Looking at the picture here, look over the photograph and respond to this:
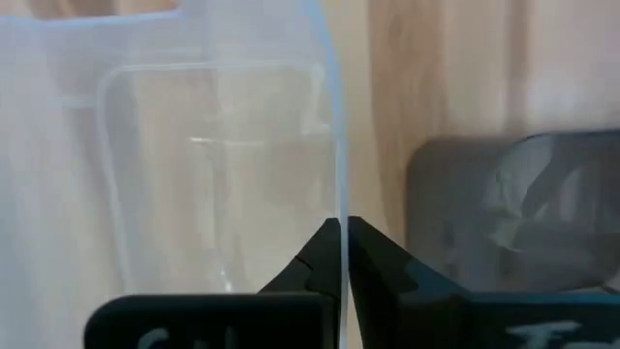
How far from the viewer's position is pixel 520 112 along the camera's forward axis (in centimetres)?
20.0

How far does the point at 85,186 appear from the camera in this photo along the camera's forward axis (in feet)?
0.544

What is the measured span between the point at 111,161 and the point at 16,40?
0.069m

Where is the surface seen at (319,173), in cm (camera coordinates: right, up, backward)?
(0.4, 0.3, -18.6)

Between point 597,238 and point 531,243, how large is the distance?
0.169ft

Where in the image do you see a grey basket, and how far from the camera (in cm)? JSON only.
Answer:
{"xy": [513, 213], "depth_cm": 20.1}

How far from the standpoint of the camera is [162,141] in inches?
6.62

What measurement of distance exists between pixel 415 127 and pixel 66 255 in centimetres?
21.1

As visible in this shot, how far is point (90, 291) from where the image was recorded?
0.577 ft

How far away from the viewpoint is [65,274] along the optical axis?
17.2cm

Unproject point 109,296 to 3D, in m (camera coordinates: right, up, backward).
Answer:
(-0.116, -0.068, -0.178)

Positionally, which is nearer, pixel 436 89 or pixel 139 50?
pixel 139 50

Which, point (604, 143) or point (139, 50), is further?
point (604, 143)

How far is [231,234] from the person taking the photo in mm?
184

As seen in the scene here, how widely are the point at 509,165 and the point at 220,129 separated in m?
0.177

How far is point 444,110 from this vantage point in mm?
191

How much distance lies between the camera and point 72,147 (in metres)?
0.161

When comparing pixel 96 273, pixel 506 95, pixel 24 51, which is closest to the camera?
pixel 24 51
